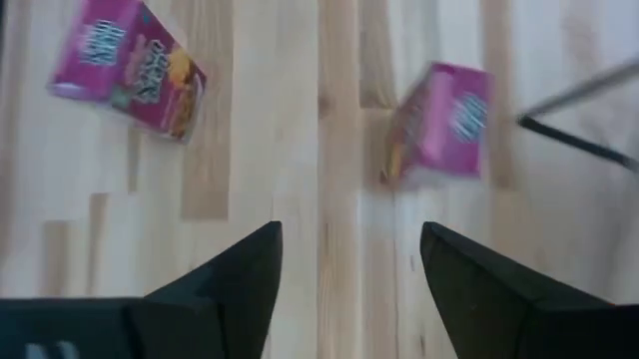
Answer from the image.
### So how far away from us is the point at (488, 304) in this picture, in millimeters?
69 millimeters

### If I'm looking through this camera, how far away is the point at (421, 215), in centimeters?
32.3 centimeters

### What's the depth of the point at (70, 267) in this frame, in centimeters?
30.5 centimeters

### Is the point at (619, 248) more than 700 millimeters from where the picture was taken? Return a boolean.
False

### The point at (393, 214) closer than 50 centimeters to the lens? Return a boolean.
True

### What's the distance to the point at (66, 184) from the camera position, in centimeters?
31.3 centimeters

